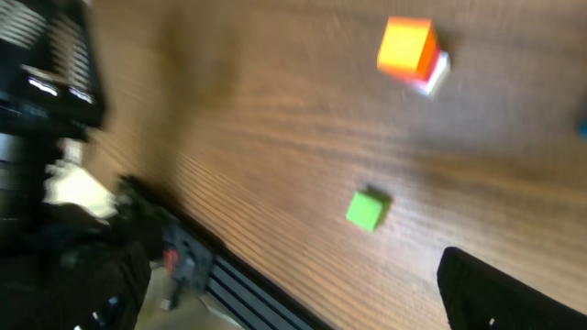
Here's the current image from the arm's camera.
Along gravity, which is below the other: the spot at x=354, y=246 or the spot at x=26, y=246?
spot at x=354, y=246
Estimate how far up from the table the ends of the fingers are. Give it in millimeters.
180
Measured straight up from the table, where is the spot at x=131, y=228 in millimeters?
69
